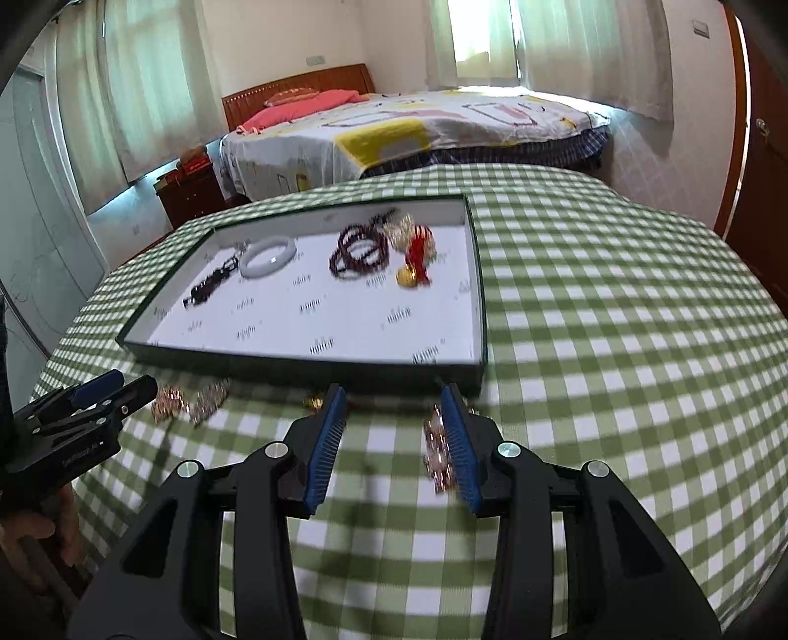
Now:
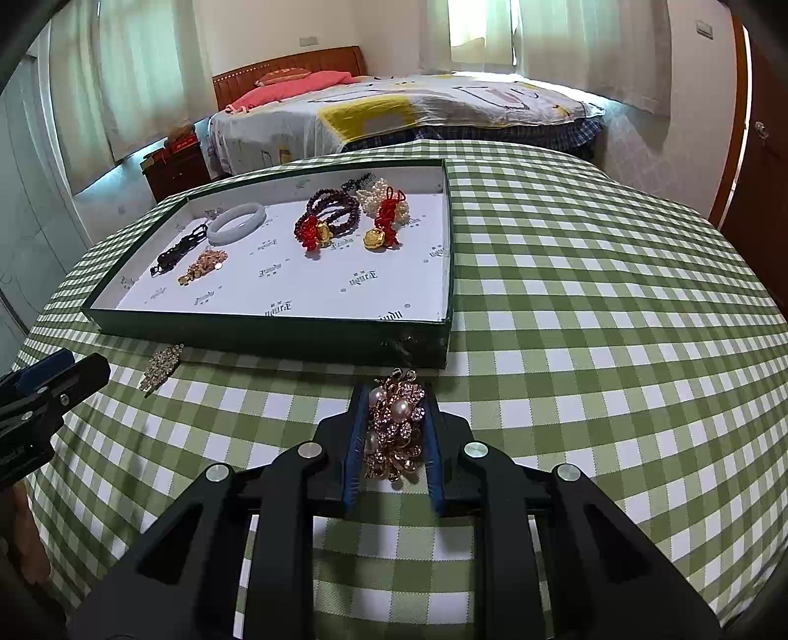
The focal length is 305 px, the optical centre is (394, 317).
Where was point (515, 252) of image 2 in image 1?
[535, 284]
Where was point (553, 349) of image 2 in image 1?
[571, 375]
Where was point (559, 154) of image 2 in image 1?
[569, 174]
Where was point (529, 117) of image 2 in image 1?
[537, 133]
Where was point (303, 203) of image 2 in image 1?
[333, 238]
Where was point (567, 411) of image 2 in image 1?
[583, 430]
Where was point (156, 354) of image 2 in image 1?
[203, 386]
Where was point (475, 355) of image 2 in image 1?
[503, 383]
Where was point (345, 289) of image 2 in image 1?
[384, 325]
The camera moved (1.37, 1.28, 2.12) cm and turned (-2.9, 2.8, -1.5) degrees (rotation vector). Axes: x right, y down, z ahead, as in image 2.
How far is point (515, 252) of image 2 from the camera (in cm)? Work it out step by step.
Match in image 1: (535, 284)
Lens distortion: too large to triangulate
Depth ~ 20.9 cm
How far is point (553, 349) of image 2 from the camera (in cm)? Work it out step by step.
Match in image 1: (571, 375)
Lens distortion: too large to triangulate
Depth ~ 14.9 cm
